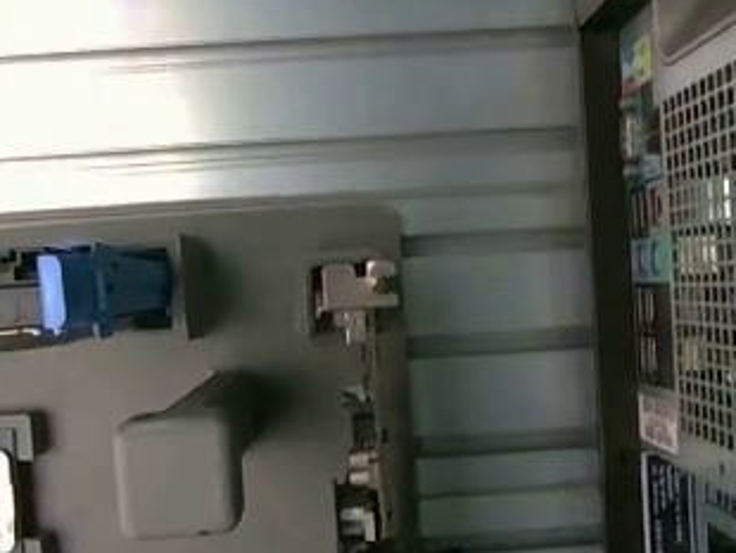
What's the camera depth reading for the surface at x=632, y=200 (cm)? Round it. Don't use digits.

Thirty-five centimetres.

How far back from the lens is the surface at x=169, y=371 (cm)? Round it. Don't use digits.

Thirty-six centimetres.

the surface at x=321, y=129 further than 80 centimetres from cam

No.

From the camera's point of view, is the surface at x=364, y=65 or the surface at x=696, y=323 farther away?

The surface at x=364, y=65.

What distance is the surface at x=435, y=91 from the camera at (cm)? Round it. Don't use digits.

Thirty-seven centimetres.

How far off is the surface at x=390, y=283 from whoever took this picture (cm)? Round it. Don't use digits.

Thirty-six centimetres.

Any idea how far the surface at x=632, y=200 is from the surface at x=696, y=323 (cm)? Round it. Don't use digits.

Seven centimetres.

